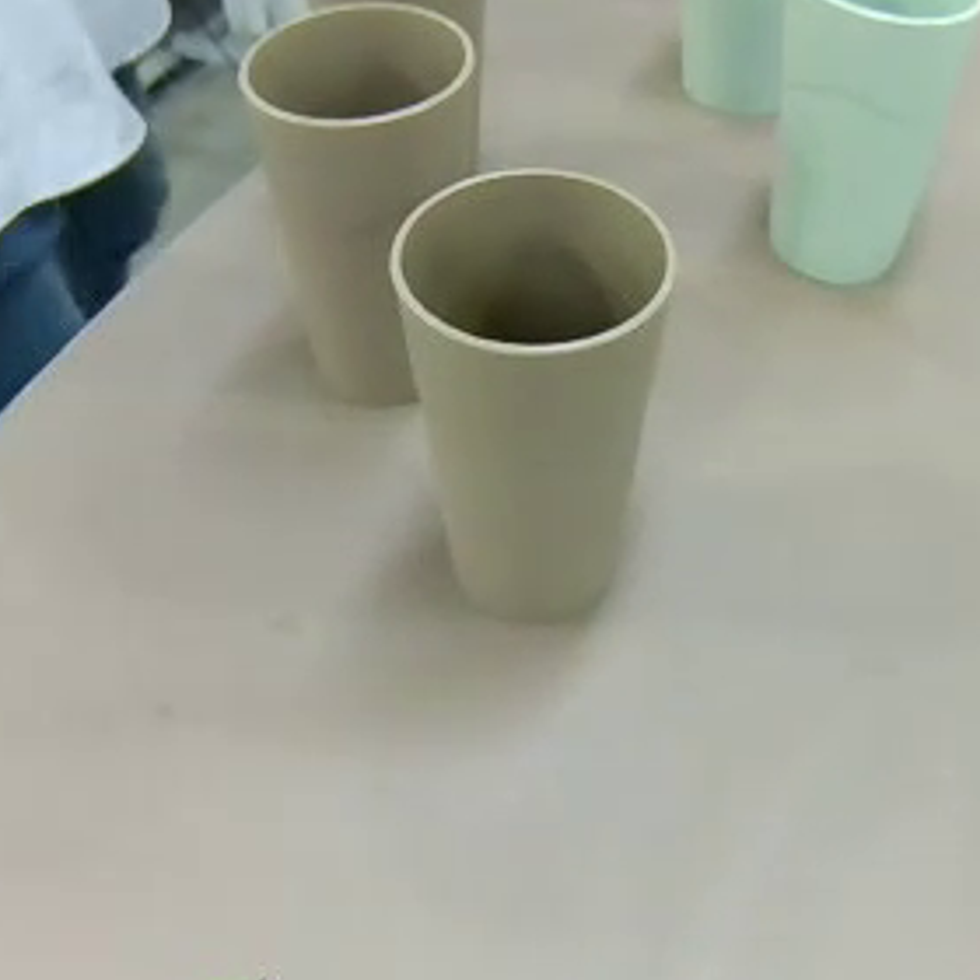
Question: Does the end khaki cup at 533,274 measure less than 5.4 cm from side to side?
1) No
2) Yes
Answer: 1

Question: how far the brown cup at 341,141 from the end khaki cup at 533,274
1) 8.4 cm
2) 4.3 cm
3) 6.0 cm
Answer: 1

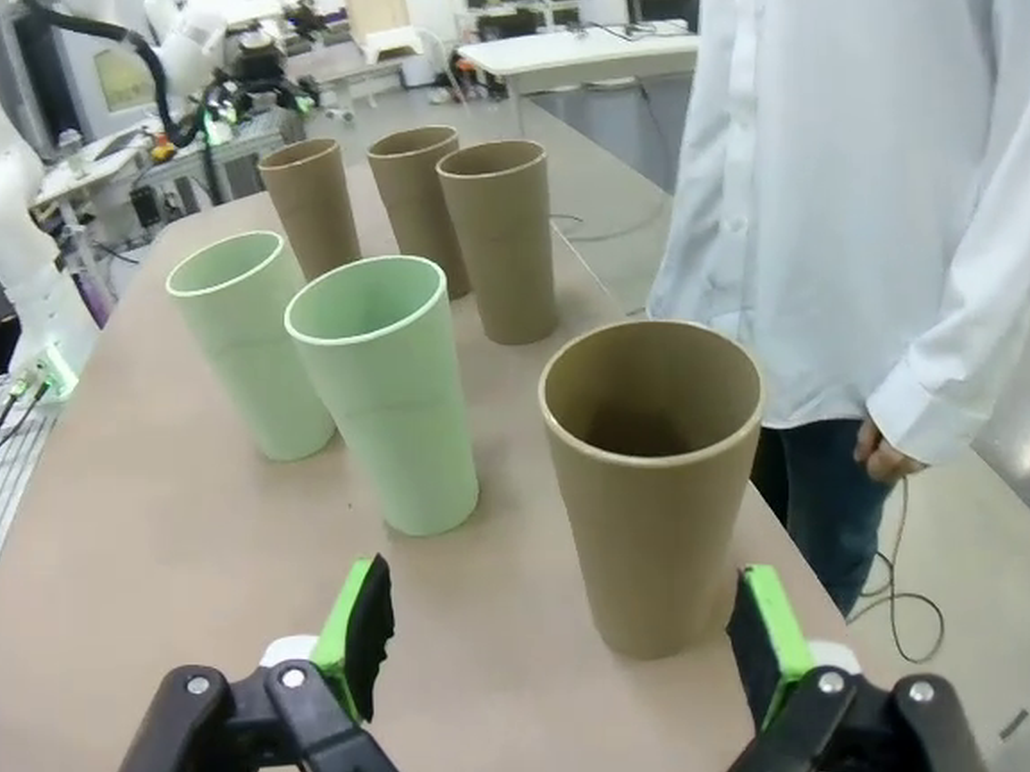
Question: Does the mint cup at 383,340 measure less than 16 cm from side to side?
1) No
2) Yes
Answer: 2

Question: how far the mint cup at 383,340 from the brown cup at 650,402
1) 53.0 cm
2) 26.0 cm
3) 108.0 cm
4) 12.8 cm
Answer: 4

